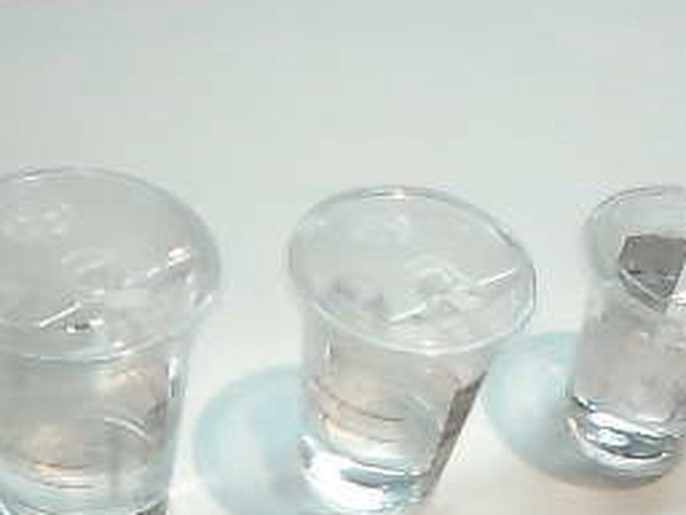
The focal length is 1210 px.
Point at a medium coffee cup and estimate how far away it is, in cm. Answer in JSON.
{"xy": [405, 347], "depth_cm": 43.7}
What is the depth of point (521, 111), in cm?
76.1
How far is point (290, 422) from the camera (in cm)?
56.4
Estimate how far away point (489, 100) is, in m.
0.763
